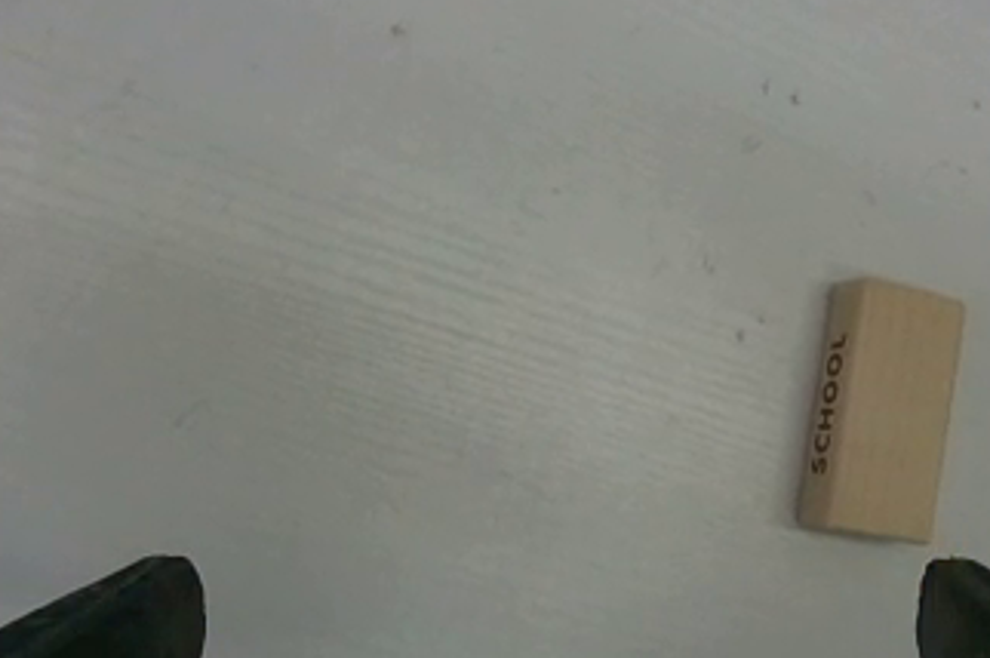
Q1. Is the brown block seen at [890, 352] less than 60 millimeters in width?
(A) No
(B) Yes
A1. (B)

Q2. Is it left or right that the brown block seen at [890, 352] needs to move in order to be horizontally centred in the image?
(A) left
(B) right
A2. (A)

